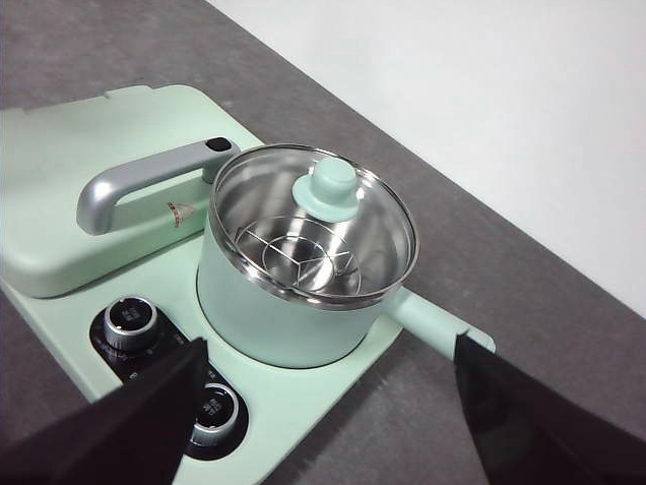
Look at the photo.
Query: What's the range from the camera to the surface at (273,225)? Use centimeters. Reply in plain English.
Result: The surface at (273,225) has a depth from the camera of 39.0 centimeters.
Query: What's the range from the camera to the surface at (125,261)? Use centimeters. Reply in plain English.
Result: The estimated depth of the surface at (125,261) from the camera is 35.3 centimeters.
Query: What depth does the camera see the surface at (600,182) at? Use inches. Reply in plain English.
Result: From the lens, the surface at (600,182) is about 23.4 inches away.
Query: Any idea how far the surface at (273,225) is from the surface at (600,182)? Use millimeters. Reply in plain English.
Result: The surface at (600,182) lies at a distance from the surface at (273,225) of about 459 millimeters.
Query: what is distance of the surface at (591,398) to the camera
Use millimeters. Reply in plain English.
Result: Looking through the camera, the surface at (591,398) is about 491 millimeters away.
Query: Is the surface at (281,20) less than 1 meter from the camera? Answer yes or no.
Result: yes
